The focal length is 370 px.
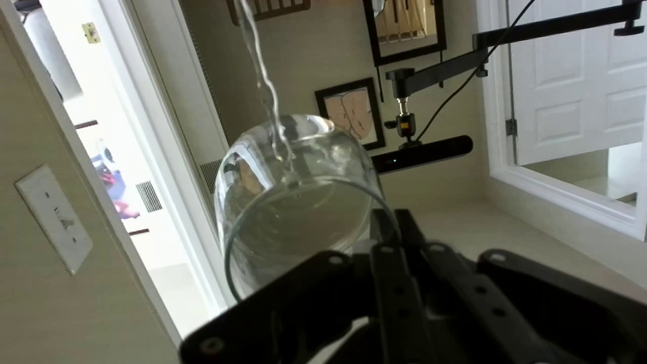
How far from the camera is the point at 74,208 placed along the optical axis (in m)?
0.444

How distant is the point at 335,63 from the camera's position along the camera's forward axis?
1810 mm

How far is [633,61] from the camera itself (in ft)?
4.981

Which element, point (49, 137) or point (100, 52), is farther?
point (100, 52)

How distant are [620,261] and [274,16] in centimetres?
167.8

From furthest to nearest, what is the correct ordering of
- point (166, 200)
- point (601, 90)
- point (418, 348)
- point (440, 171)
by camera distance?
point (440, 171)
point (601, 90)
point (166, 200)
point (418, 348)

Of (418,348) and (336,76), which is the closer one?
(418,348)

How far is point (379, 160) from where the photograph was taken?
0.543 m

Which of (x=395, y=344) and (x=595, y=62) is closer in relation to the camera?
(x=395, y=344)

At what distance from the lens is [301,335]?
0.105 m

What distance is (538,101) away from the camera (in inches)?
65.04

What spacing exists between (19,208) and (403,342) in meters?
0.420

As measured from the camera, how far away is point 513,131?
1.731 m

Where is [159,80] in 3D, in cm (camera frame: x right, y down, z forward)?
(-57.4, -35.9, 128.3)

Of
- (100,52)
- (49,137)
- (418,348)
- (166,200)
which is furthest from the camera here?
(166,200)

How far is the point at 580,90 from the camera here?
5.259 ft

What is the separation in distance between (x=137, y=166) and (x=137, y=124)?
9.54 inches

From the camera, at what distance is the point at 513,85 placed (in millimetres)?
1634

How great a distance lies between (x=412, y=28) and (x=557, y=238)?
1.157 meters

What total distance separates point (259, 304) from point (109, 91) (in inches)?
55.60

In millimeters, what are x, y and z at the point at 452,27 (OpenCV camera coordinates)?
(603, -749, 1771)

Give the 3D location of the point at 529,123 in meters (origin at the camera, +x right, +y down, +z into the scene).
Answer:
(0.930, -0.281, 1.700)

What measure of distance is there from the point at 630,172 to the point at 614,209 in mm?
515
